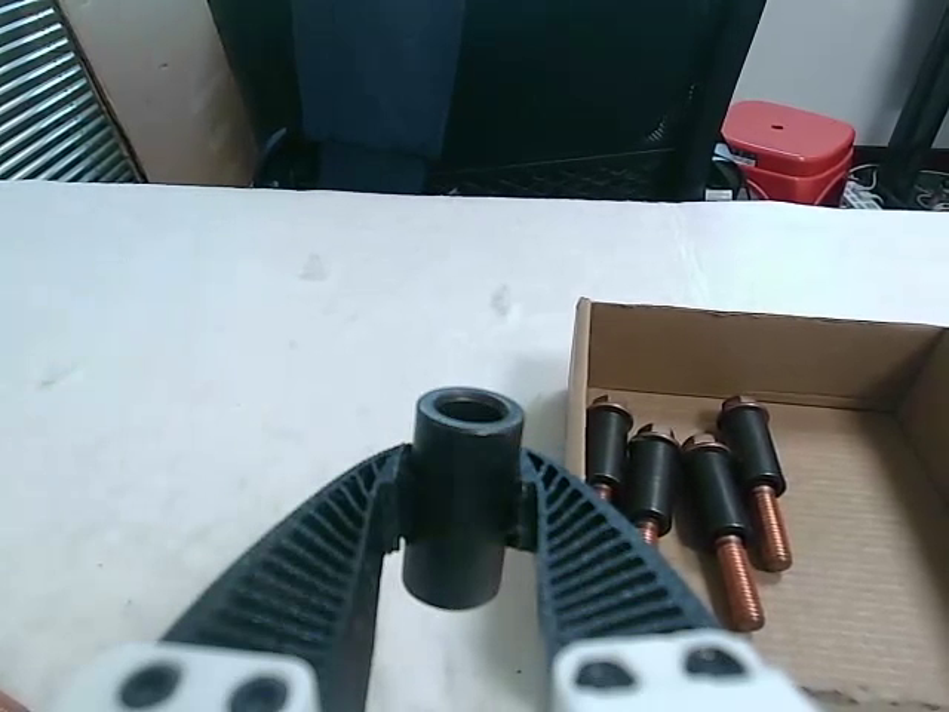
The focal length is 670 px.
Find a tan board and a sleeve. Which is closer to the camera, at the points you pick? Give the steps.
Tan board: pixel (156, 91), depth ≈ 121.9 cm
Sleeve: pixel (464, 521), depth ≈ 12.6 cm
Comparison: 12.6 < 121.9
Closer: sleeve
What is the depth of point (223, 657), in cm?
7.5
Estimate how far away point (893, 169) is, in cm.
202.9
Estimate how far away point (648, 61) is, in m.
0.58
